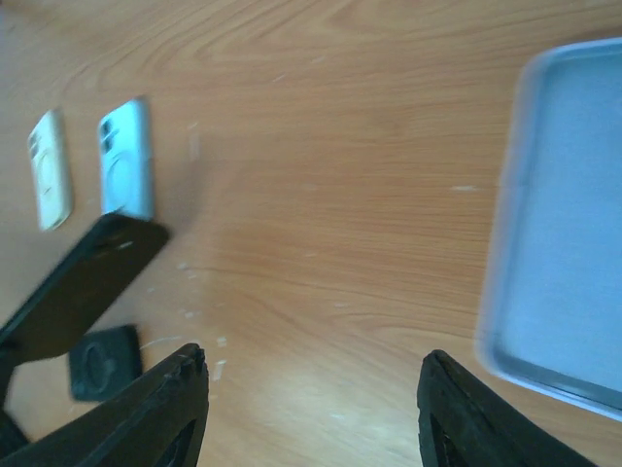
What depth would a depth sensor at the camera report for the case at <569, 214>?
~164 mm.
How far off is the spot at pixel <619, 245> from whoever took this picture?
~154 mm.
The spot at pixel <84, 328> is how far from the camera?
~303 mm.
Depth reading at the spot at pixel <358, 180>?
~235 mm.
Is the spot at pixel <235, 131> less than 200 mm away from where the picture was taken?
No.
Distance of the spot at pixel <112, 312> from camera < 1000 mm?
Yes.
how far the spot at pixel <112, 312> from the case at <569, 214>
~426 mm.
